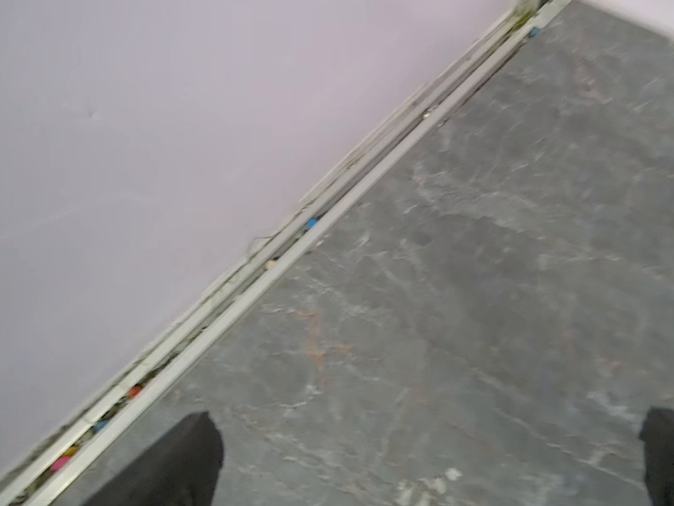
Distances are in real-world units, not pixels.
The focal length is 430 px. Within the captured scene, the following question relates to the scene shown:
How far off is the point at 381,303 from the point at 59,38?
218 millimetres

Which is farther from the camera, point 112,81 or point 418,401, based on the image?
point 418,401

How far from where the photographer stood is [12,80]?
0.211 metres

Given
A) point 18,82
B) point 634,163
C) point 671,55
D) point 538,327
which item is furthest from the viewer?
point 671,55

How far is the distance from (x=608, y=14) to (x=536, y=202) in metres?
0.240

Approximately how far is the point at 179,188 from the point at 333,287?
0.118 m

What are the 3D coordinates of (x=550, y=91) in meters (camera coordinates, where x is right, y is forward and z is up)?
(0.194, 0.346, 0.137)

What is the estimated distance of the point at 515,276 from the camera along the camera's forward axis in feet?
0.933

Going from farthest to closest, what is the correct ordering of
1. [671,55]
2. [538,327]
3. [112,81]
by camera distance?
[671,55], [538,327], [112,81]

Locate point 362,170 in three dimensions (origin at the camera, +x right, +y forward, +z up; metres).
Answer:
(0.024, 0.363, 0.067)

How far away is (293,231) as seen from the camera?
35.2 centimetres

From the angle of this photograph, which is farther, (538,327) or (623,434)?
(538,327)

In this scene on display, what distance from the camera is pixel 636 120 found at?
0.312 m

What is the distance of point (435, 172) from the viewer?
338 mm

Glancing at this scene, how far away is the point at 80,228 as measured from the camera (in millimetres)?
271

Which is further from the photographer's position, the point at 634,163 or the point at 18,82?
the point at 634,163

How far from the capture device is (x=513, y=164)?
12.70 inches

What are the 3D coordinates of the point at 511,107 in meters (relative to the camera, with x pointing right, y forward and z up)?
(0.156, 0.348, 0.120)

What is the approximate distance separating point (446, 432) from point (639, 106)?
0.974 feet

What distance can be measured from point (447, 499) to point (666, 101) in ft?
1.116

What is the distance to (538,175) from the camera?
12.34 inches

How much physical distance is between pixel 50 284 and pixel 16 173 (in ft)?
0.222

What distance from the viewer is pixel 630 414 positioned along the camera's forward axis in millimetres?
233
